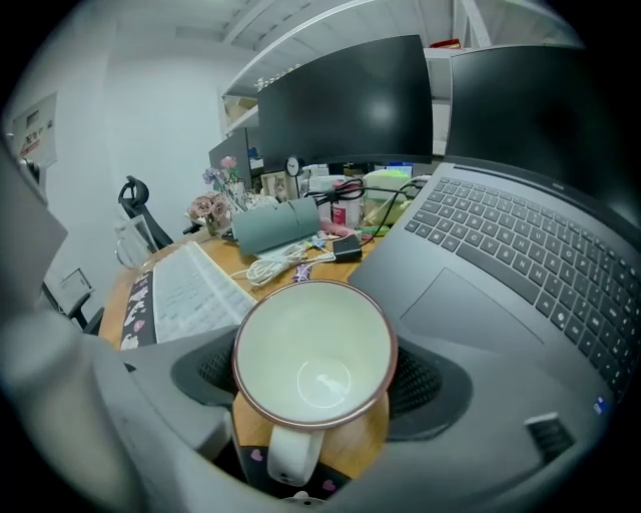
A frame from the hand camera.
Q: how far away is the white cup seen at 312,352 from the camera in this shot
(in m) A rough figure will do. Leave out the unit.
A: 0.09
Q: please estimate depth for the spot at pixel 348,337
(in m) A rough figure will do. Leave out the unit.
A: 0.09
Q: Range to the spot at pixel 321,335? (in m) A rough figure will do. Leave out the unit.
A: 0.09
Q: whats closer to the camera the spot at pixel 393,126 or the spot at pixel 252,347
A: spot at pixel 252,347
Q: From the white cup seen at 312,352, how far is the spot at pixel 222,380? (in m) A rough figure will do. Leave out the unit.
A: 0.06
Q: Checking: how far is the spot at pixel 430,325 from my camera right now? (in m) A rough figure will do. Leave out the unit.
A: 0.11
Q: Relative to the camera, is the spot at pixel 222,380 nearer than the spot at pixel 312,162?
A: Yes
